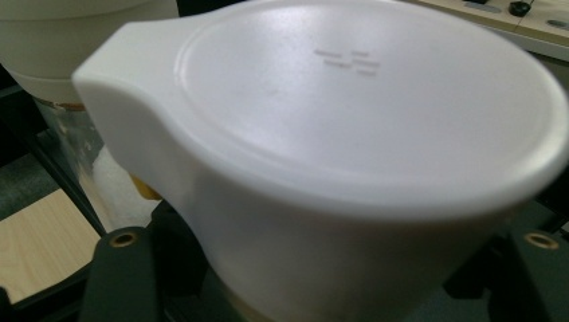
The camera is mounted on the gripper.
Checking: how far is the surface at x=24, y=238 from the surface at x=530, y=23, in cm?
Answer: ~168.5 cm.
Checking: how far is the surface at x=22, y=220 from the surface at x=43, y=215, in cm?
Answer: ~3.2 cm.
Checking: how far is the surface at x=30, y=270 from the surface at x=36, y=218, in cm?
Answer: ~10.8 cm.
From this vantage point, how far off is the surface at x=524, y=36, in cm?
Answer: ~111.3 cm.
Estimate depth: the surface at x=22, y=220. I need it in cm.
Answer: ~50.0 cm.
